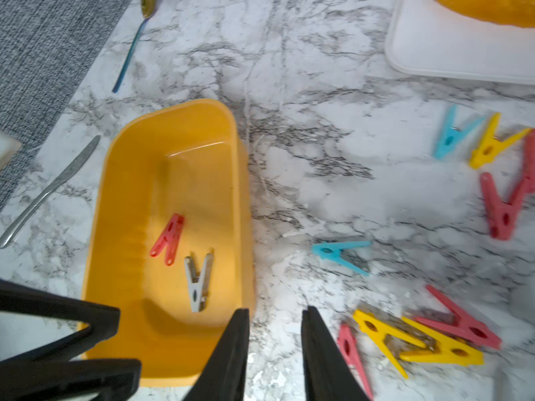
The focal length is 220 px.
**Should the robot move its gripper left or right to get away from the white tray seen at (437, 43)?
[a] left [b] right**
a

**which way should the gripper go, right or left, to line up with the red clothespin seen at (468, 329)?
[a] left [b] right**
b

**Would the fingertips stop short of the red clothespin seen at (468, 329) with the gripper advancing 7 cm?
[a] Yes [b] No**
b

